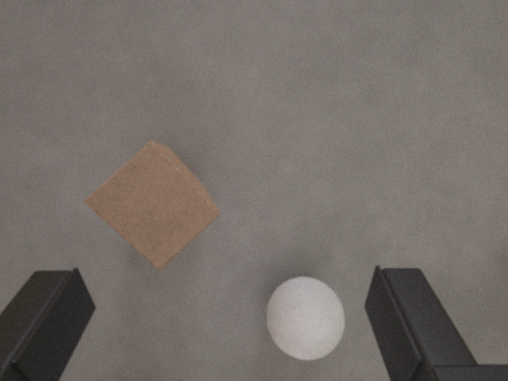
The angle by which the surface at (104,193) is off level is 0°.
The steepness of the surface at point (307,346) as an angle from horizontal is 21°.
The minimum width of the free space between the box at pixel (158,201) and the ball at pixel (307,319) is 10.6 cm.
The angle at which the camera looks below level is 76°.
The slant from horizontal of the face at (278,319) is 64°.
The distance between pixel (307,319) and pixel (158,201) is 16.1 cm.
